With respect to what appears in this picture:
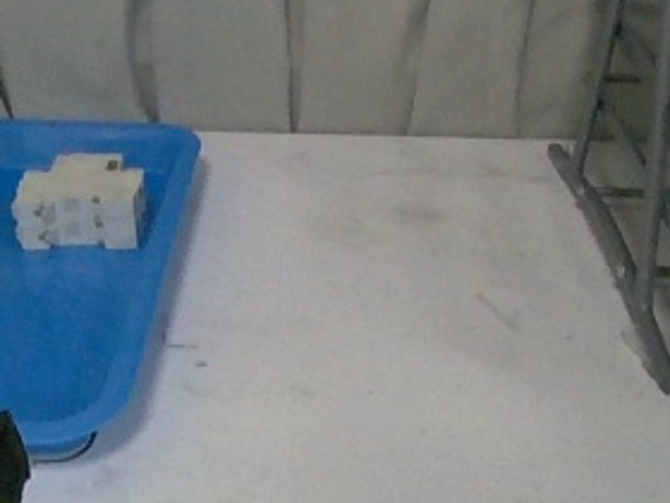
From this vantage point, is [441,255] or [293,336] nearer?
[293,336]

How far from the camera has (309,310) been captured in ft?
1.825

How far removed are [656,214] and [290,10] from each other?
301 millimetres

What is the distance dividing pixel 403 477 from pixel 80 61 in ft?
1.328

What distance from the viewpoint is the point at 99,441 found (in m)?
0.459

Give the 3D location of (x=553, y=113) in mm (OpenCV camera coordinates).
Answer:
(165, -104, 726)

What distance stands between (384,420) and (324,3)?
12.47 inches

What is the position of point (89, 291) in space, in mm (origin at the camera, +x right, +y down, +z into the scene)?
(-145, 23, 562)

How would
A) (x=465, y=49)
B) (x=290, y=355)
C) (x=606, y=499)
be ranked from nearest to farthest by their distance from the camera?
(x=606, y=499)
(x=290, y=355)
(x=465, y=49)

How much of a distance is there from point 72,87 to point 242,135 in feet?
0.435

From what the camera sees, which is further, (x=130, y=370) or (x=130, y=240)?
(x=130, y=240)

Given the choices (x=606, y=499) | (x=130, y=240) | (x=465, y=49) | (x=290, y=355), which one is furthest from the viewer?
(x=465, y=49)

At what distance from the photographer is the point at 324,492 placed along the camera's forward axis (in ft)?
1.444

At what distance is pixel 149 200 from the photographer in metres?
0.628

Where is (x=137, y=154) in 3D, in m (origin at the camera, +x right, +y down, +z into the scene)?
(-0.141, -0.069, 0.677)

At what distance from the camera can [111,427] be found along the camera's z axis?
0.467m

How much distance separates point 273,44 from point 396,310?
0.233 metres

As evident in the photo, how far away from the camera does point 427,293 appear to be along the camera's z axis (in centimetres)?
57.4

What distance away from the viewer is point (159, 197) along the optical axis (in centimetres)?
63.4

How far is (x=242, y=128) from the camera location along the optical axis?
728 millimetres

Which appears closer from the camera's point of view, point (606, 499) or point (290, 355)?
point (606, 499)

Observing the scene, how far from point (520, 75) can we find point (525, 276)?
0.182 meters

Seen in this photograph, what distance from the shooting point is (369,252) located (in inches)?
23.89
